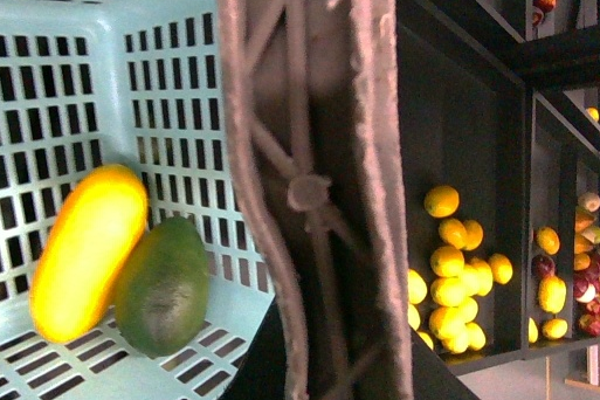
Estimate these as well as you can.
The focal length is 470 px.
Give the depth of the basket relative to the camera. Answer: around 28.1 cm
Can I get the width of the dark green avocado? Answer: around 5.7 cm
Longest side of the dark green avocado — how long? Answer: around 9.0 cm
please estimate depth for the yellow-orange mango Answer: around 27.7 cm
